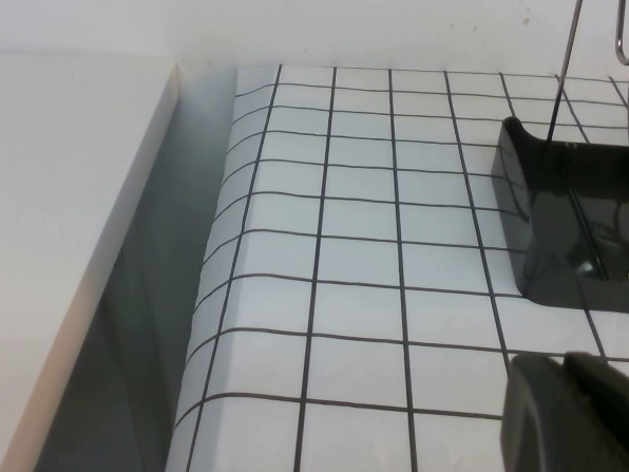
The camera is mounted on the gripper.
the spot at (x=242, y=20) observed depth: 556 mm.
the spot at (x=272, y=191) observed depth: 424 mm.
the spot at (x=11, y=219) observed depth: 391 mm.
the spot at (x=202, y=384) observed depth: 308 mm.
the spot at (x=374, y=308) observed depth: 344 mm.
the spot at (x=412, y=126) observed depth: 500 mm.
